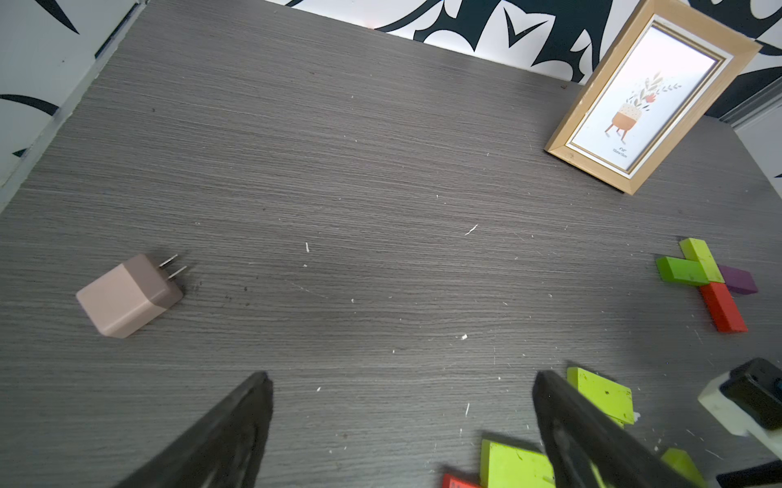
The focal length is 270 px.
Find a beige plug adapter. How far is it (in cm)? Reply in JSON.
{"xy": [134, 292], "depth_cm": 20.0}
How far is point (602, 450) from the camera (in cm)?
6.5
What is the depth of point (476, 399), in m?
0.245
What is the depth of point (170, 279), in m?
0.225
